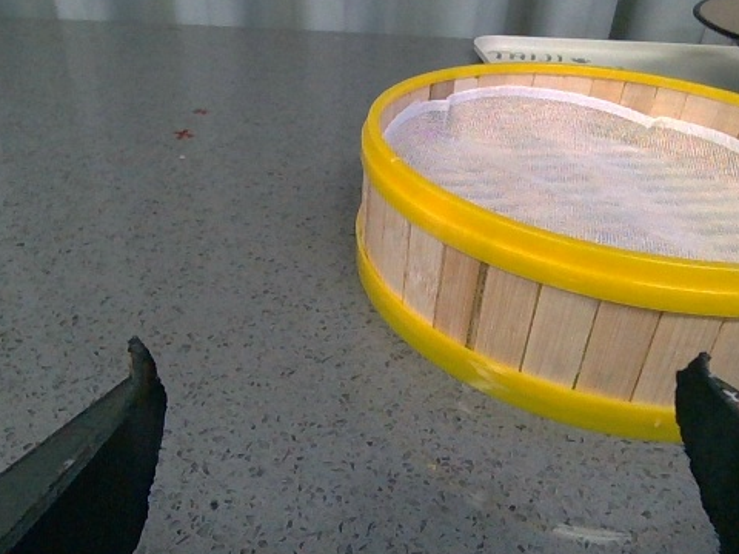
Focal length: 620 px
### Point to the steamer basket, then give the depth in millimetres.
x=591, y=282, 180 millimeters

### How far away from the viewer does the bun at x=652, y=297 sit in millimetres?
not found

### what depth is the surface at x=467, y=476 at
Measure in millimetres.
193

